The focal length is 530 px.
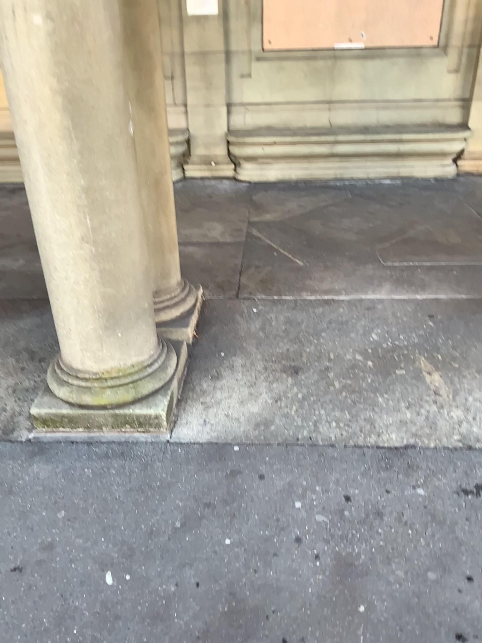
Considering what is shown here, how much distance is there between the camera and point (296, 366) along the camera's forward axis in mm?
2631

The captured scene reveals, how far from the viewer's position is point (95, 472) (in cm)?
206

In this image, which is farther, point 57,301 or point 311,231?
point 311,231

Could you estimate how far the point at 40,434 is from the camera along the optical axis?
227 cm

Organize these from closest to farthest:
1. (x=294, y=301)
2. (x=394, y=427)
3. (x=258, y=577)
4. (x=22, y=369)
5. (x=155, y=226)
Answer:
(x=258, y=577), (x=394, y=427), (x=155, y=226), (x=22, y=369), (x=294, y=301)

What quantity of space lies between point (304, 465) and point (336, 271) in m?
1.84

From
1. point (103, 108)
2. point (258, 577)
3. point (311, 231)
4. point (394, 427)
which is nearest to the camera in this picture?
point (258, 577)

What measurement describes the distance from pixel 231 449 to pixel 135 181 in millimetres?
1116

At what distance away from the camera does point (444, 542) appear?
174cm

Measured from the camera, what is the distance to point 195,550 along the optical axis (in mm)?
1752

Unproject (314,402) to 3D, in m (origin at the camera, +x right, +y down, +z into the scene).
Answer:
(0.33, 0.39, 2.39)

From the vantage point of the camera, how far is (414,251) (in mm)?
3945

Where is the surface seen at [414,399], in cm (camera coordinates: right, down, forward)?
(79, 38, 239)

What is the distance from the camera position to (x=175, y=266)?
2857mm

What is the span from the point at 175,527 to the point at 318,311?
1.65 meters

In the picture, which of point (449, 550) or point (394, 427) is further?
point (394, 427)

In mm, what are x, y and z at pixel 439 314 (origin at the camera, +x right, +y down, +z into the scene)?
(1163, -3, 3098)

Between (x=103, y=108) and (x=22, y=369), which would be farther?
(x=22, y=369)

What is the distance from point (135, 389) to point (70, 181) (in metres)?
0.88

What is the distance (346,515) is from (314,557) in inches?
8.3

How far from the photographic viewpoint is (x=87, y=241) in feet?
6.33

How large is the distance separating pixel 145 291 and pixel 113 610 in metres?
1.15

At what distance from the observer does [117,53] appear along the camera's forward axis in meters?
1.80
